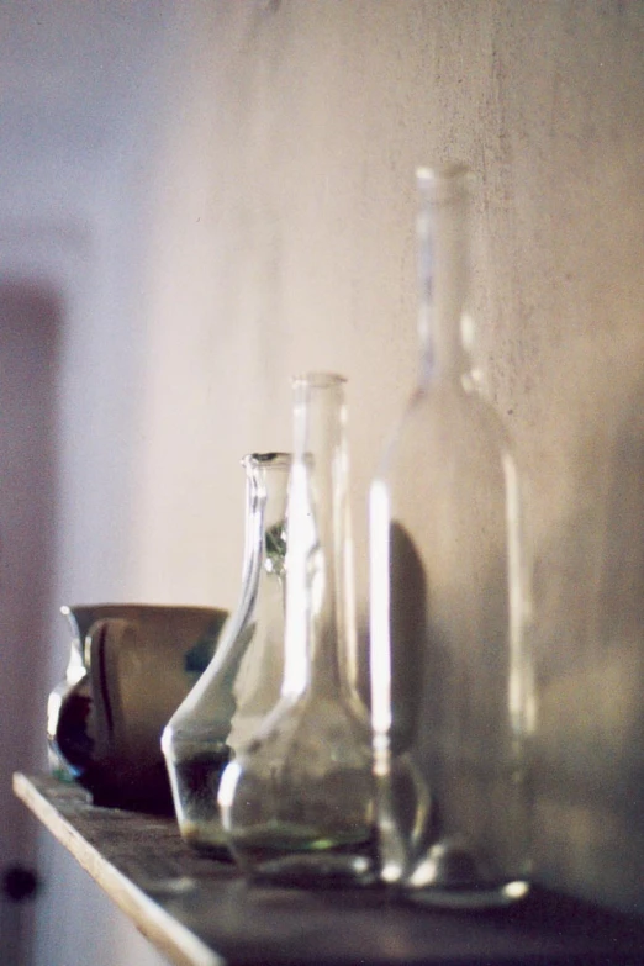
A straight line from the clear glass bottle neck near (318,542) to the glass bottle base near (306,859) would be 0.147 m long.
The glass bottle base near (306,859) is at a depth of 0.673 m.
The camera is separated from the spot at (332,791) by 0.697 m.
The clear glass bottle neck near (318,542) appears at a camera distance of 0.737 m.
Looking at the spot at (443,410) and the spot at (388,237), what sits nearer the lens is the spot at (443,410).
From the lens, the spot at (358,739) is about 0.708 m away.
